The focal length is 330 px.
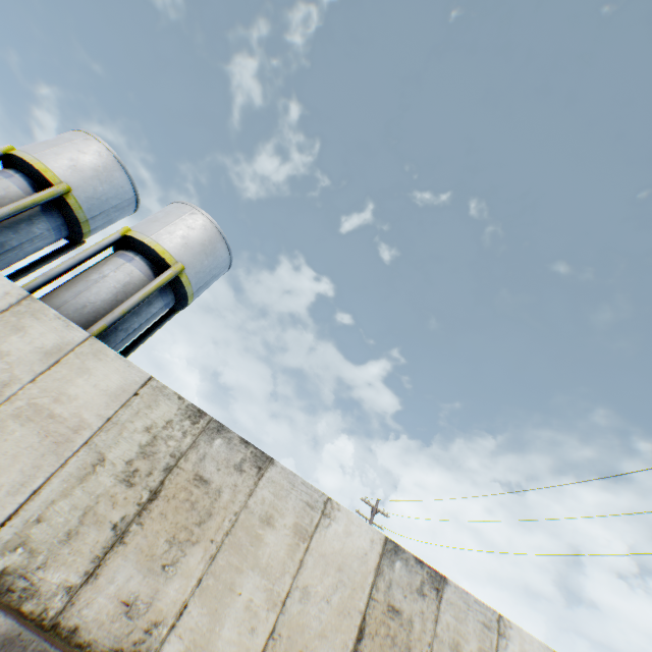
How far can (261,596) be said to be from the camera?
4645mm

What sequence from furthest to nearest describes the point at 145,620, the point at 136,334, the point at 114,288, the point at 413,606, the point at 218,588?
the point at 136,334 > the point at 114,288 > the point at 413,606 > the point at 218,588 > the point at 145,620

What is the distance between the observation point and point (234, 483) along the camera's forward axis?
521 cm

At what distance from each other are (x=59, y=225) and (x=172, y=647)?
53.8 feet

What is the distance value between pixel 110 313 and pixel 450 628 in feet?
42.3

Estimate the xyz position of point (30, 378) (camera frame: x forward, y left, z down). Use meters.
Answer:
(4.88, 4.43, 0.79)

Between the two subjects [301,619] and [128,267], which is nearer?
[301,619]

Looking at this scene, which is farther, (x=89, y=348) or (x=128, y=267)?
(x=128, y=267)

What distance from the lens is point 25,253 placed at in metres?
13.7

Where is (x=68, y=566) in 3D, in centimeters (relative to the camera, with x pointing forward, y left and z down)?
(408, 322, 301)

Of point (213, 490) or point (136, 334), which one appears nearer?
point (213, 490)

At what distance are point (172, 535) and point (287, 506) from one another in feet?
5.59

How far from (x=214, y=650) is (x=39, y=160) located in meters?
17.6

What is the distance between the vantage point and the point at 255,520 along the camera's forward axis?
16.6 feet

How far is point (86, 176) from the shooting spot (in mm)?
14305

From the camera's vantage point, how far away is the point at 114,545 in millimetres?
4332

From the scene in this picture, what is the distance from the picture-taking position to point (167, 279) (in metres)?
13.3

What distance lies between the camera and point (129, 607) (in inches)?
161

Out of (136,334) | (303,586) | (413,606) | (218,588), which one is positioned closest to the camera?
(218,588)

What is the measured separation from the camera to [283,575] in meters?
4.86

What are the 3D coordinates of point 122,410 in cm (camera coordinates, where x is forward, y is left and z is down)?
(513, 320, 132)

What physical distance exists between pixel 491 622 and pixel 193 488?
560 centimetres

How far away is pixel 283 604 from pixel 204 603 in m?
1.11
